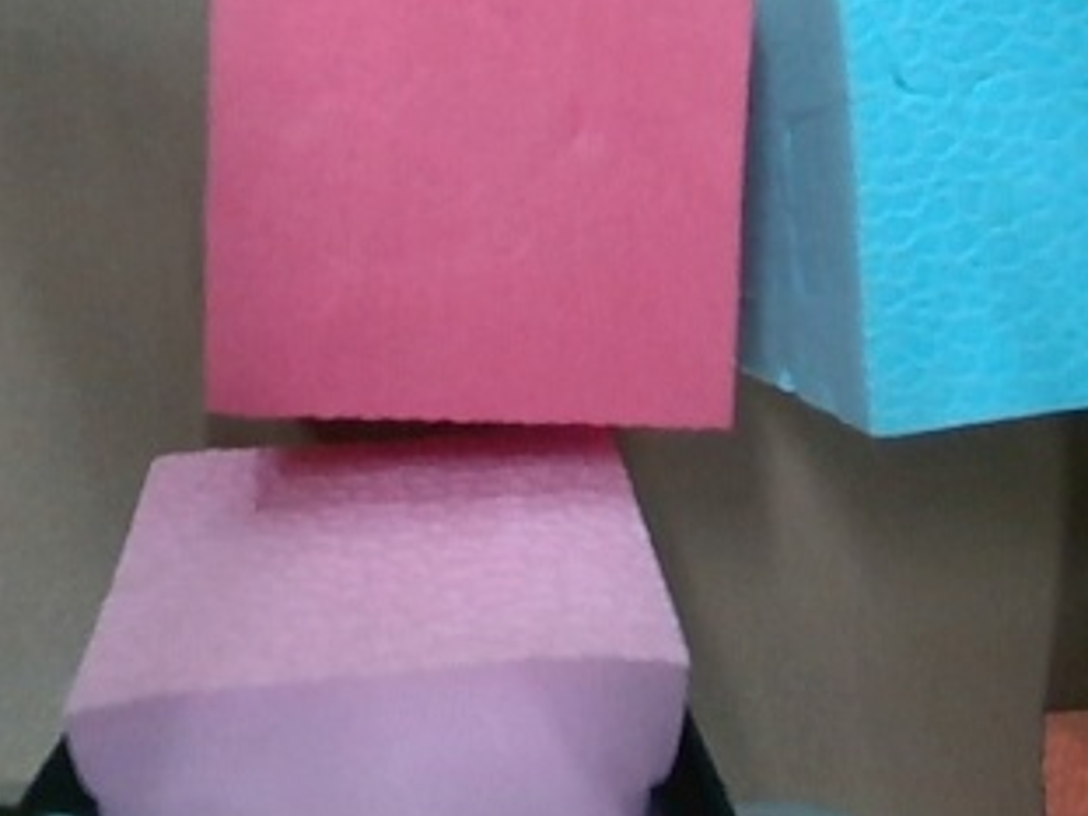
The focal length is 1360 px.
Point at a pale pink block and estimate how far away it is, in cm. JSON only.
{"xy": [379, 695], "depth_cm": 12.3}
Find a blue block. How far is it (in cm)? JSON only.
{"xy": [1047, 152], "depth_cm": 15.2}
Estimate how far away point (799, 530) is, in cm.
21.6
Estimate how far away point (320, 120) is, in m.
0.145
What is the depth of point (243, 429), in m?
0.207
